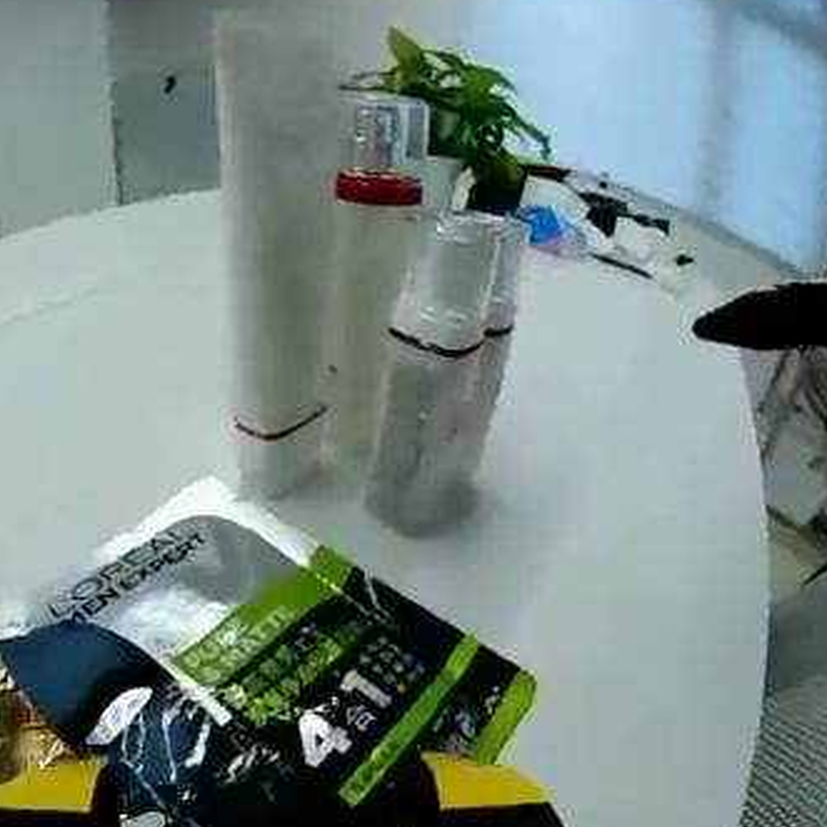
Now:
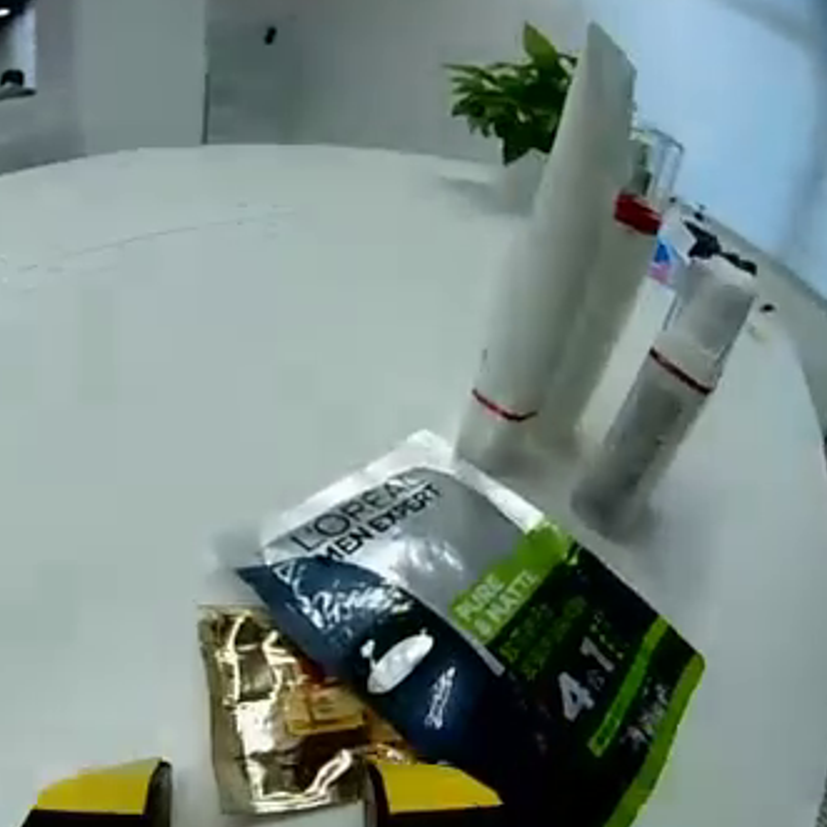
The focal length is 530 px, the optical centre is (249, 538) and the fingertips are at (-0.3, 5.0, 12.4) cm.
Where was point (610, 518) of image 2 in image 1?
[399, 519]
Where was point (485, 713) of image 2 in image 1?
[206, 764]
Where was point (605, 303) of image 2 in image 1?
[375, 292]
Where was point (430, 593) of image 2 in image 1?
[159, 645]
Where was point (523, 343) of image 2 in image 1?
[238, 353]
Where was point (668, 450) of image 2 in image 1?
[462, 428]
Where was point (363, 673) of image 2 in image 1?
[85, 728]
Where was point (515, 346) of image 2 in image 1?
[237, 358]
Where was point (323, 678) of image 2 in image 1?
[51, 734]
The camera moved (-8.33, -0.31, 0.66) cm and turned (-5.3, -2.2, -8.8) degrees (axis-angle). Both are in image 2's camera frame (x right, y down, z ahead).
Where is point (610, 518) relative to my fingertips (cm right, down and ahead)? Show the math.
In image 1: (399, 519)
Lens distortion: too large to triangulate
Depth ≈ 18.6 cm
Right of the camera ≈ 15.3 cm
Down from the camera ≈ -0.9 cm
Offset = (right, down, depth) − fingertips = (15.3, -0.9, 18.6) − (-0.3, 5.0, 12.4) = (15.6, -5.9, 6.2) cm
Between the fingers? no
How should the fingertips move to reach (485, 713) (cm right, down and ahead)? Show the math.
In image 1: (206, 764)
Lens distortion: too large to triangulate
Depth ≈ 13.6 cm
Right of the camera ≈ 6.8 cm
Down from the camera ≈ 5.0 cm
Offset = (right, down, depth) − fingertips = (6.8, 5.0, 13.6) − (-0.3, 5.0, 12.4) = (7.1, 0.0, 1.2) cm
Between the fingers? no
